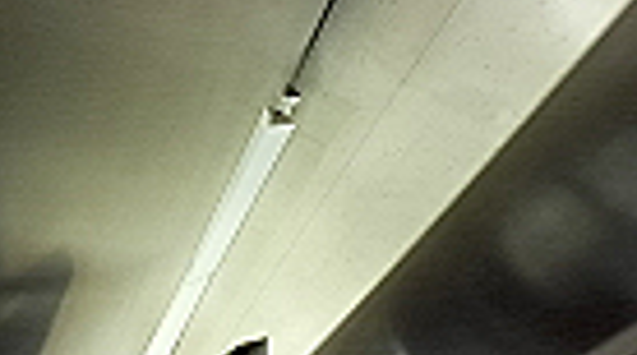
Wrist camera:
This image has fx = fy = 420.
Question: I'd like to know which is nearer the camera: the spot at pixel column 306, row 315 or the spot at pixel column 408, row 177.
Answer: the spot at pixel column 408, row 177

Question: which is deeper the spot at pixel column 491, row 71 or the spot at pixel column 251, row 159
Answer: the spot at pixel column 251, row 159

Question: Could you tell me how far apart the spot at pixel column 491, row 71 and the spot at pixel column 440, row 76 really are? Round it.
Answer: 8 cm

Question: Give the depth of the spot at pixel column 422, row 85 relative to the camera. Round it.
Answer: 71 cm

